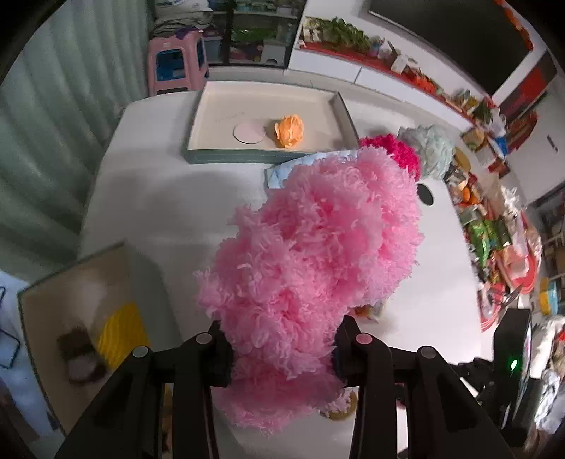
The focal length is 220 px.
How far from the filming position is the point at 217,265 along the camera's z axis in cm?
7.5

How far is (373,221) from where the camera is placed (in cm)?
6.8

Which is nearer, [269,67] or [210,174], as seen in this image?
[210,174]

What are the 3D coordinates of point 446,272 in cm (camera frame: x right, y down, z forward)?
(32.4, 6.2, 34.4)

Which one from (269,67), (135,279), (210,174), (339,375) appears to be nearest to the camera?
(339,375)

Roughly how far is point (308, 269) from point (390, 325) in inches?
11.36

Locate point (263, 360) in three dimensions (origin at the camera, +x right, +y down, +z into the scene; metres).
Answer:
(-0.007, 0.041, 0.066)

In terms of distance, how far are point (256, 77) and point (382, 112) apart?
1218 millimetres

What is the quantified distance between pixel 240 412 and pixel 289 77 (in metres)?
1.79

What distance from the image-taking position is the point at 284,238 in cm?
7.2

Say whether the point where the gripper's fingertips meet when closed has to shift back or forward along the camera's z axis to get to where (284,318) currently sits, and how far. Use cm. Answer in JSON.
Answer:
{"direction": "back", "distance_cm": 6.3}

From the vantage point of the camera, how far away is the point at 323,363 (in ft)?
0.23

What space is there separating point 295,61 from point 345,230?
1.73m

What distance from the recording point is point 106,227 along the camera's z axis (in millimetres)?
243

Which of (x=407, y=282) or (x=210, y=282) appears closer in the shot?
(x=210, y=282)

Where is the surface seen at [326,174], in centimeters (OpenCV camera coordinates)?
(1.5, -2.4, 7.6)

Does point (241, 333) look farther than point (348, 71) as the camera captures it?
No

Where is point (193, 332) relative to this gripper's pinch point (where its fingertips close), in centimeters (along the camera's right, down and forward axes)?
(-11.0, 7.6, 10.0)

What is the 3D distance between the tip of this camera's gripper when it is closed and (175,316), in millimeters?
177

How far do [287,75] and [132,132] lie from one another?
1.49m

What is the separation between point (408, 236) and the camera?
0.07 metres

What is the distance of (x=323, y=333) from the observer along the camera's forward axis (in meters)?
0.07

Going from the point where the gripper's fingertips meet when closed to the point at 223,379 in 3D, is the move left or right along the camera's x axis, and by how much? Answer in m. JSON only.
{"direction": "left", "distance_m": 0.021}

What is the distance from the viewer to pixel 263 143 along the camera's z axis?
1.102 feet

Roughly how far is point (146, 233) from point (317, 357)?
0.28 meters

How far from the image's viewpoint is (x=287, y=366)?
6.5 cm

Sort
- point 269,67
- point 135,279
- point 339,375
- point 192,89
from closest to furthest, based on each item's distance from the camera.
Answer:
point 339,375, point 135,279, point 192,89, point 269,67
